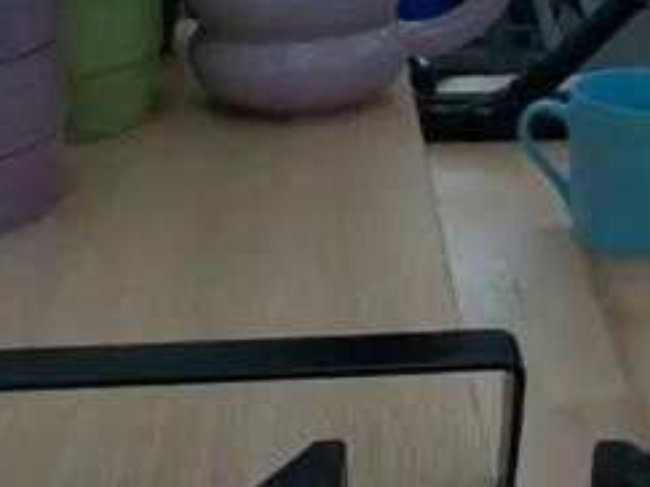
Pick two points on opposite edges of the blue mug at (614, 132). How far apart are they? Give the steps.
Physical size ≈ 11.7 cm
Edge pixels: (588, 248), (630, 68)
Size in the image = √((630 − 588)² + (248 − 68)²) = 185 px
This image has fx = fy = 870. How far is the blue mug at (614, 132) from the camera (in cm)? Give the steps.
Distance = focal length × physical size ÷ size in the image = 870 × 11.7 ÷ 185 = 55.0 cm
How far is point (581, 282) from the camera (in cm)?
52.1
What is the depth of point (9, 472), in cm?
15.9
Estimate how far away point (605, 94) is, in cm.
55.0
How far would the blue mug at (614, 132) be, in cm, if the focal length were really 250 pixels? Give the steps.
Distance = focal length × physical size ÷ size in the image = 250 × 11.7 ÷ 185 = 15.8 cm
